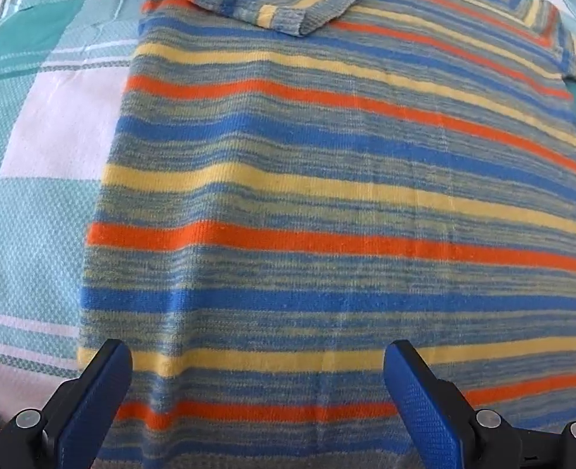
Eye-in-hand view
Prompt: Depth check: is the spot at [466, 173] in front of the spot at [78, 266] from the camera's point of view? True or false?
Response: false

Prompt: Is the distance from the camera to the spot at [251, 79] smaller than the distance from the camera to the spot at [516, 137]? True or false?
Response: true

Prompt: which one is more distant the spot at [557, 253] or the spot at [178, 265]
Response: the spot at [557, 253]

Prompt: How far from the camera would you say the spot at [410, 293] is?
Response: approximately 16.0 centimeters

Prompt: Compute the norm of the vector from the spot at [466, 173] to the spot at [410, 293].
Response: approximately 8.3 centimeters

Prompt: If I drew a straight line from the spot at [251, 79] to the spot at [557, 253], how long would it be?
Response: approximately 21.7 centimeters

